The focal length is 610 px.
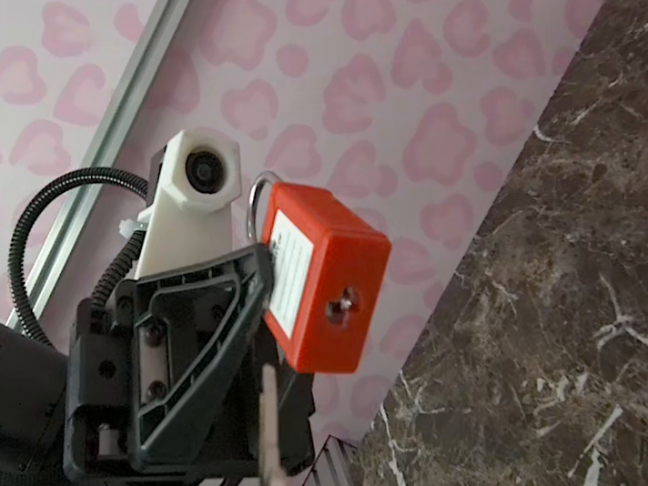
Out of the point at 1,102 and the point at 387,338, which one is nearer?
the point at 1,102

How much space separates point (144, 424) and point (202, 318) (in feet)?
0.134

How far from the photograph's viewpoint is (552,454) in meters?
0.455

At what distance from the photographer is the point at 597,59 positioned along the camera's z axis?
606 millimetres

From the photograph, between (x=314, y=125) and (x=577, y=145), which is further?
(x=314, y=125)

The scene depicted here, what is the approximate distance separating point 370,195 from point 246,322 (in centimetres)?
53.9

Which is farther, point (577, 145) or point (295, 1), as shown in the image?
point (295, 1)

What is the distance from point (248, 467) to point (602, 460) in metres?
0.276

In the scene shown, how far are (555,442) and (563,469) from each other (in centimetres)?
1.9

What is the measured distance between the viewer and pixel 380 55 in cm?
68.2

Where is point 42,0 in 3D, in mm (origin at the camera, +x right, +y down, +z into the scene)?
(-299, -239, 600)

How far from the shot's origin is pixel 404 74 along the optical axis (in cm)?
69.2

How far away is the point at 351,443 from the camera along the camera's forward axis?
2.582ft

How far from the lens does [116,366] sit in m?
0.230

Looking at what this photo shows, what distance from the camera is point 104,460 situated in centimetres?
22.1

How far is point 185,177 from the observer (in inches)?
10.67

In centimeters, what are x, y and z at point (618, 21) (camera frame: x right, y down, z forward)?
(27.6, -20.0, 60.2)
